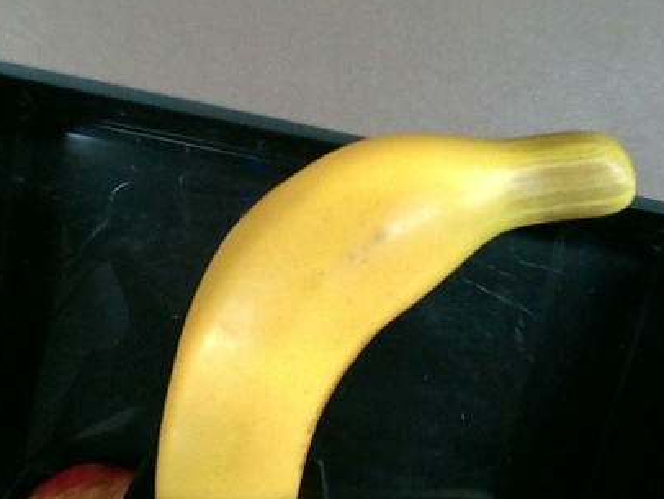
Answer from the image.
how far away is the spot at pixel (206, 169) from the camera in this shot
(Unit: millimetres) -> 280mm
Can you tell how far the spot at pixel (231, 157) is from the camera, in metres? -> 0.280m
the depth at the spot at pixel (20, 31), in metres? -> 0.267m
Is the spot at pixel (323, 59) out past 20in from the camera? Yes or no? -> no
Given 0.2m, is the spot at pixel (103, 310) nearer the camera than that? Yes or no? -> no
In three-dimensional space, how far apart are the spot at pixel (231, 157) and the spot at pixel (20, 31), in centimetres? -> 10.7cm
